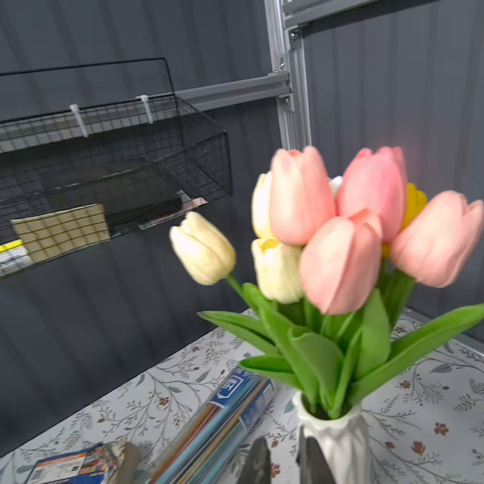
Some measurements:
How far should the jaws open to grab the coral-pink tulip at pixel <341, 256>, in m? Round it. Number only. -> 0.03
